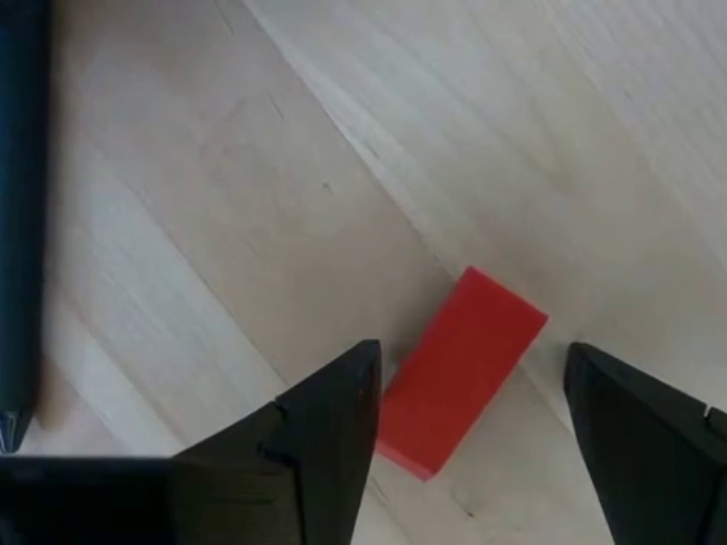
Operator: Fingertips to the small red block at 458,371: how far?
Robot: 0.7 centimeters
